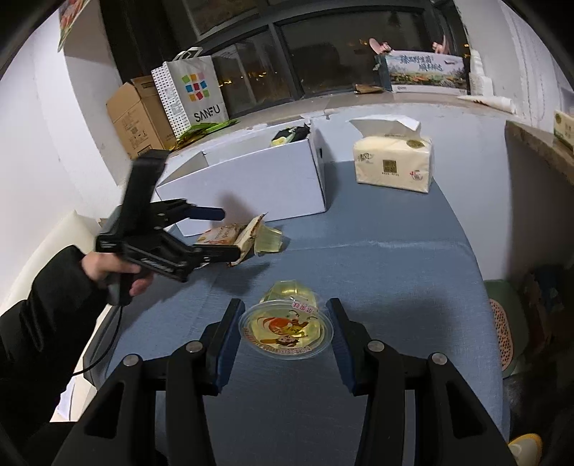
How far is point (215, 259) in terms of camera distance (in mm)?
221

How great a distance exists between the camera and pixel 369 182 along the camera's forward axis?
35.8cm

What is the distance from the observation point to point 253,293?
0.259 meters

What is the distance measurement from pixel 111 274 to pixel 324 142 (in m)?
0.481

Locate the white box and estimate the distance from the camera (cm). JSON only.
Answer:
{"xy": [248, 179], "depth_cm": 31.6}

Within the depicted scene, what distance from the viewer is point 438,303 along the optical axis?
0.573 feet

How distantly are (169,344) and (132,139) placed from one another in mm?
936

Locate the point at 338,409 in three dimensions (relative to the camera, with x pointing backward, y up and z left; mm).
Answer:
(-138, -130, -44)

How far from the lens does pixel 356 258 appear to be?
0.825 feet

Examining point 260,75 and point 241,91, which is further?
point 241,91

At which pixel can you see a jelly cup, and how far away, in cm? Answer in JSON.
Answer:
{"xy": [286, 331], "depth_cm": 10.9}

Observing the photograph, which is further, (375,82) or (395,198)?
(375,82)

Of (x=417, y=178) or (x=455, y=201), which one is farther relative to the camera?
(x=455, y=201)

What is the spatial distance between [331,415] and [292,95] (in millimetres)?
1104

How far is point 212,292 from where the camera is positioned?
11.02 inches

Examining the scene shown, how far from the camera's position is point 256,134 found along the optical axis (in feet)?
1.490

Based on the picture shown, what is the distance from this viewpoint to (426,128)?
0.356m

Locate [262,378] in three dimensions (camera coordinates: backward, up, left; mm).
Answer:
(-178, -120, 19)

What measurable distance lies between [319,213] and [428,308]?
0.715 feet
